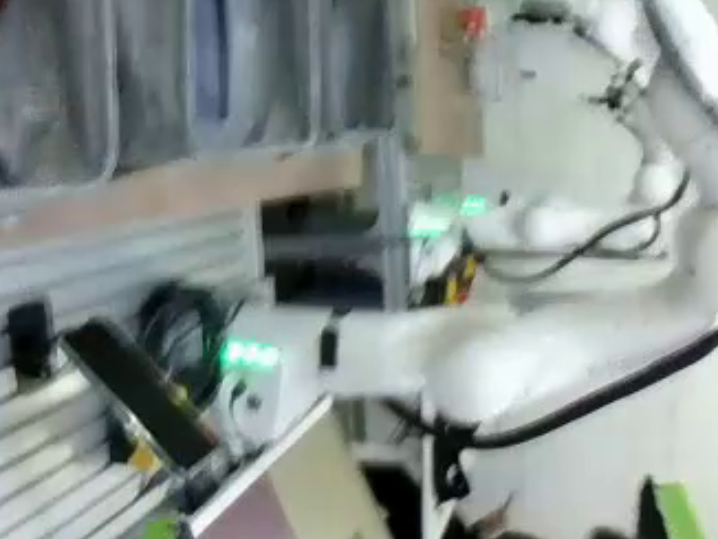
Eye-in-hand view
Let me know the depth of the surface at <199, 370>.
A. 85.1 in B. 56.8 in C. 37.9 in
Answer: C.
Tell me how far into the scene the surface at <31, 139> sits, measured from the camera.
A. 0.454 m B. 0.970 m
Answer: A.
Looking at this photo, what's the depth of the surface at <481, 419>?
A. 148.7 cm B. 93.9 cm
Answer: B.
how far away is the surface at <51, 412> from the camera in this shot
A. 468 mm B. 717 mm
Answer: B.
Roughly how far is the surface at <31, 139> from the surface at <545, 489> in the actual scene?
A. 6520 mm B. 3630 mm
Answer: B.
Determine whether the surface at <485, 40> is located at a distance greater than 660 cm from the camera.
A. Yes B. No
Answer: B.
